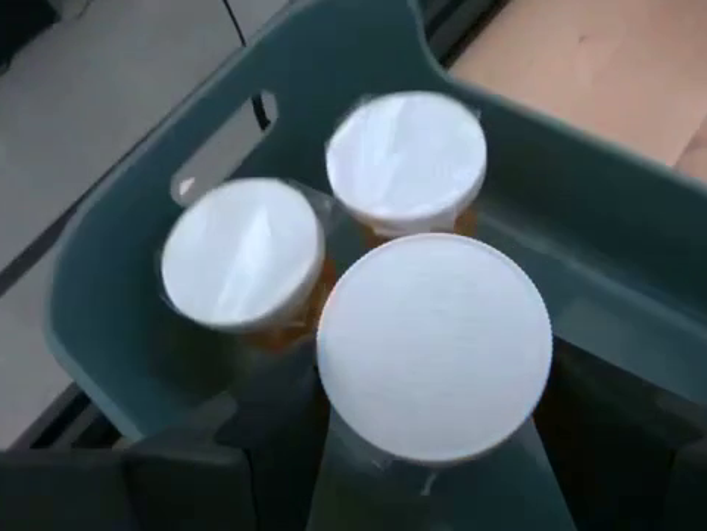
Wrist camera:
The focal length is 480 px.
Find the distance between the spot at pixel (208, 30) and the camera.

1625 millimeters

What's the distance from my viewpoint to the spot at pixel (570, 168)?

153 millimeters

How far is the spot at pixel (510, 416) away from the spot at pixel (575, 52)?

206 millimeters

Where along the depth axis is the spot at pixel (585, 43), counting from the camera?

222 millimeters

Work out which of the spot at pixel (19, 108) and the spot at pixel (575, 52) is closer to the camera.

the spot at pixel (575, 52)

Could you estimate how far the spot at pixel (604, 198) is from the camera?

151 millimeters

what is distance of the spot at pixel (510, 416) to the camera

80 millimeters

